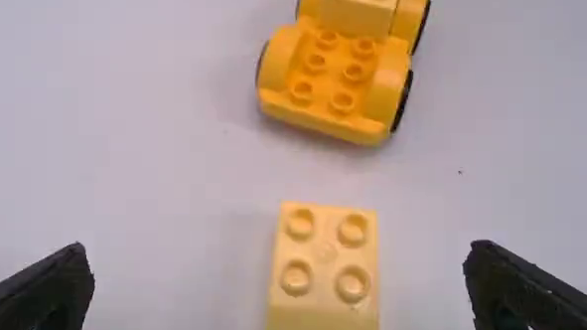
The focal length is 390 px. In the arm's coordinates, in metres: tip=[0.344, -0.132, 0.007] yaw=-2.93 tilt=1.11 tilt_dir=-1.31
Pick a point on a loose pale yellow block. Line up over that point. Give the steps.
Loose pale yellow block: pixel (324, 318)
Where the gripper would land: (286, 286)
Offset right in the picture ≈ 0.009 m
Offset up in the picture ≈ -0.008 m
Picture right, in the arm's axes = (cos(yaw), sin(yaw)) = (cos(-2.93), sin(-2.93)) = (-0.978, -0.210)
Picture up, in the arm's axes = (-sin(yaw), cos(yaw)) = (0.210, -0.978)
Move = offset right × picture right + offset up × picture up = 0.009 × (-0.978, -0.210) + (-0.008) × (0.210, -0.978) = (-0.010, 0.006) m
Goal = tip + move = (0.344, -0.132) + (-0.010, 0.006) = (0.334, -0.126) m
Distance to move = √((-0.010)² + 0.006²) = 0.012 m
Lined up before the move (within 0.02 m)? 0.012 < 0.02, so yes
